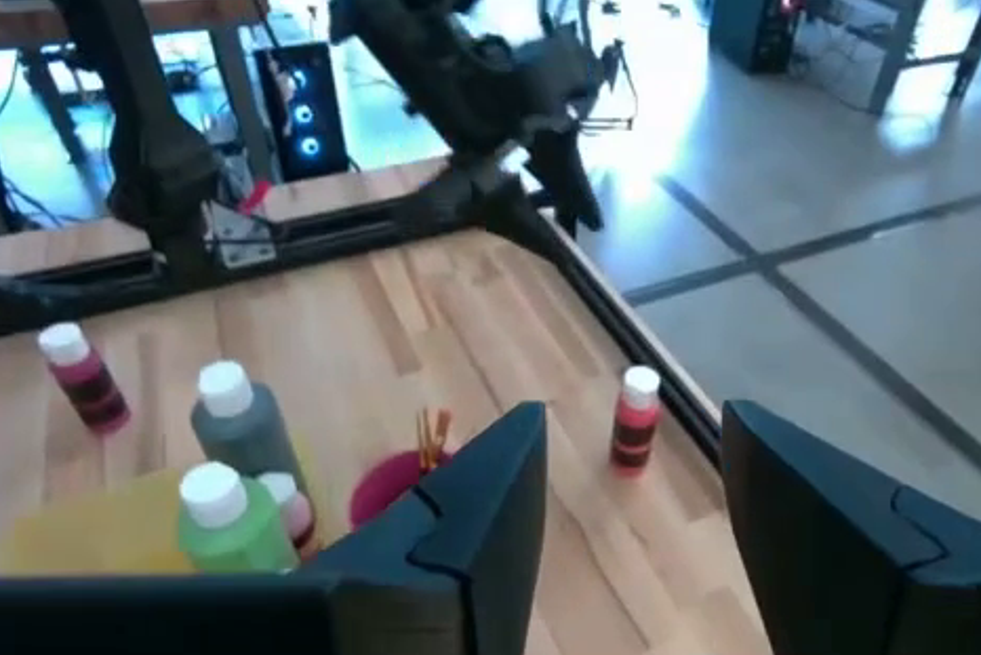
Q: in the end effector's frame, how should the end effector translate to align with the white cap @ (x=215, y=502)? Report lengths in inches.
Answer:
7.7 inches left, then 5.9 inches down
I need to center on the grey-blue bottle. Shift left or right?
Answer:
left
